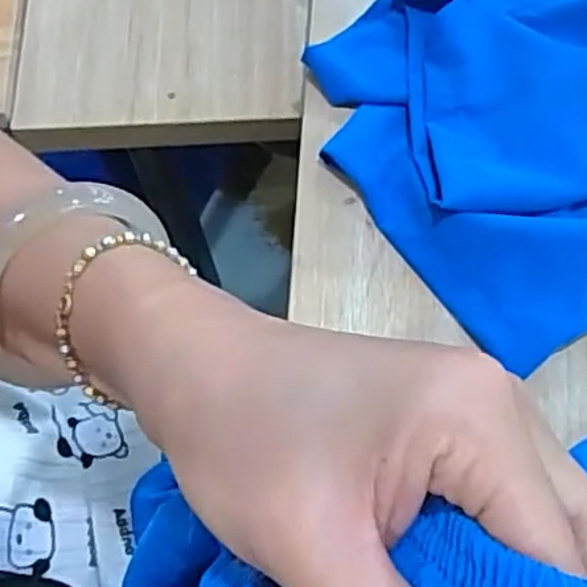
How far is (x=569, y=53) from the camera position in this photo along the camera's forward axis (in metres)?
0.443

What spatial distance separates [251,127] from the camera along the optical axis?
1.757 feet

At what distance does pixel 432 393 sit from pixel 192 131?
0.417 meters

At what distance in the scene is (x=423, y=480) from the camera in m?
0.154

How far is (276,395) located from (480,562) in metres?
0.054

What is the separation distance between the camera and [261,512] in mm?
160

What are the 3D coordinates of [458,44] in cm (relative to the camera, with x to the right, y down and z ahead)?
(9.9, -14.8, 45.2)

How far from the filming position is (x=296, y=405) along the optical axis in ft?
0.545

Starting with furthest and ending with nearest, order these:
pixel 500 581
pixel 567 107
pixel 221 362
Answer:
pixel 567 107 > pixel 221 362 > pixel 500 581

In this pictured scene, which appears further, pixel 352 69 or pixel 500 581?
pixel 352 69

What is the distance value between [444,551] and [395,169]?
31.7 centimetres

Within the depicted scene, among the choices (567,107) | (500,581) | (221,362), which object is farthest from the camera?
(567,107)

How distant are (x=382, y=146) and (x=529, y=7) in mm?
133

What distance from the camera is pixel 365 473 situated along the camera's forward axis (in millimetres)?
157

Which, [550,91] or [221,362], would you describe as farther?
[550,91]

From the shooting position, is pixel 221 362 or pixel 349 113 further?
pixel 349 113

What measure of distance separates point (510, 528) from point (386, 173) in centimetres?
32.3

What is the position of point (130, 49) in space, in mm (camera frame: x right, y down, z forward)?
(-117, -179, 587)

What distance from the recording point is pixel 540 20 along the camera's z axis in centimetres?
46.1

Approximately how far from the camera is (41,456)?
1.296 feet

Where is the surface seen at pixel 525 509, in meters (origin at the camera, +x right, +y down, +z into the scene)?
(0.044, 0.041, 0.143)

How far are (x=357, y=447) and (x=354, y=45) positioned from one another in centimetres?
37.2

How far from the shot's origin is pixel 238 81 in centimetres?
56.8
